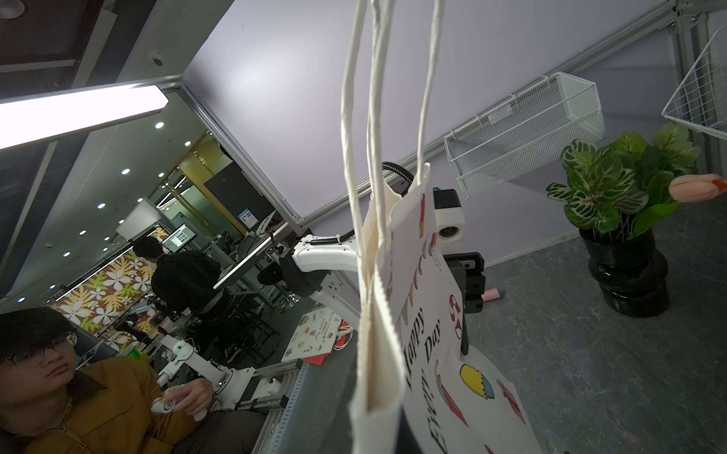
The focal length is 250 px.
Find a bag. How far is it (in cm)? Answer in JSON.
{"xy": [458, 401], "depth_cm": 8.4}
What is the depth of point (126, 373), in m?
0.906
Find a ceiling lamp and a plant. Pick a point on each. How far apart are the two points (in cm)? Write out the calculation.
Ceiling lamp: pixel (122, 106), depth: about 57.0 cm
Plant: pixel (617, 199), depth: about 37.8 cm
Difference across the image: about 94.5 cm
Depth difference = 57.0 - 37.8 = 19.2 cm
Straight-line distance = sqrt(difference across the image^2 + depth difference^2) = sqrt(94.5^2 + 19.2^2) = 96.4 cm
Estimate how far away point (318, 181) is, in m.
0.826
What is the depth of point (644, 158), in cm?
38.9
